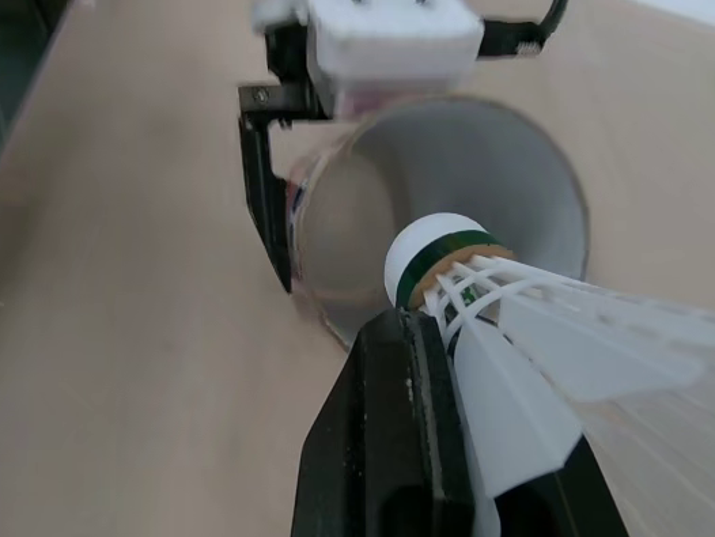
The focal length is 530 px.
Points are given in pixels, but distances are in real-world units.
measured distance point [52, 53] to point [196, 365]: 21.8 centimeters
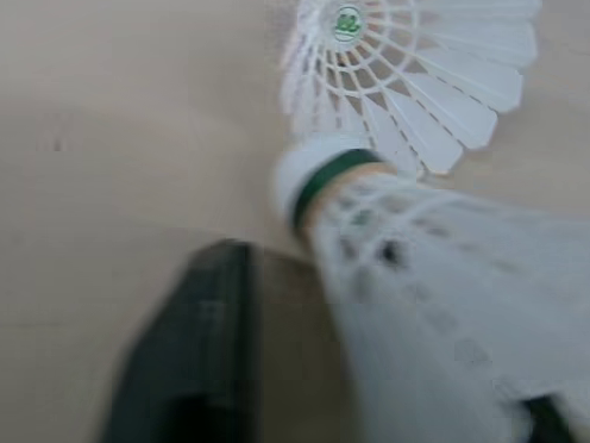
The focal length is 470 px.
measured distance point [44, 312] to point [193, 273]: 3.2 centimeters
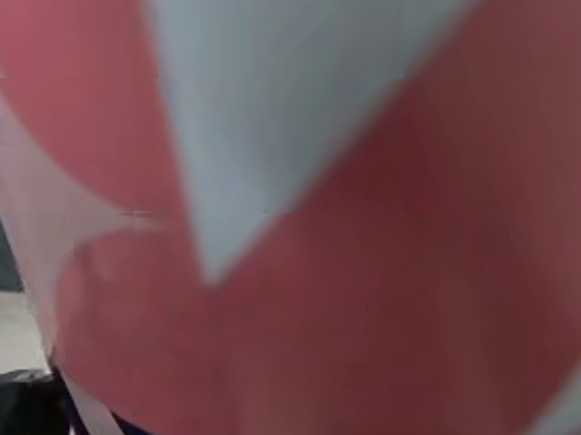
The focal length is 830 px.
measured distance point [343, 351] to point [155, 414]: 1.7 centimeters
